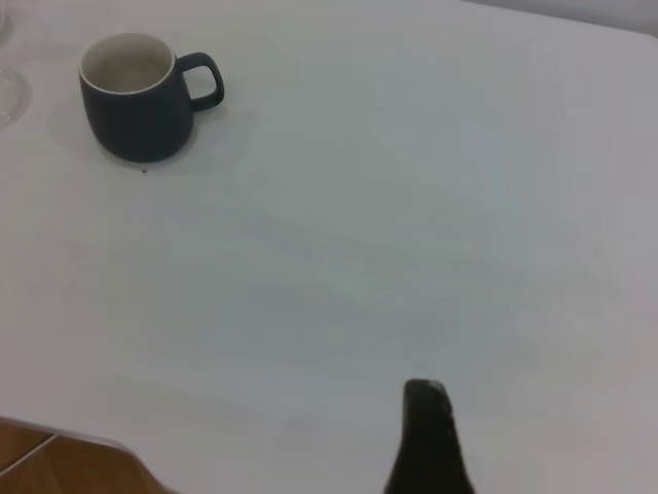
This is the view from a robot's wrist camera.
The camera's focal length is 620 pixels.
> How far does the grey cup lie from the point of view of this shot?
It's roughly 53.6 centimetres from the lens.
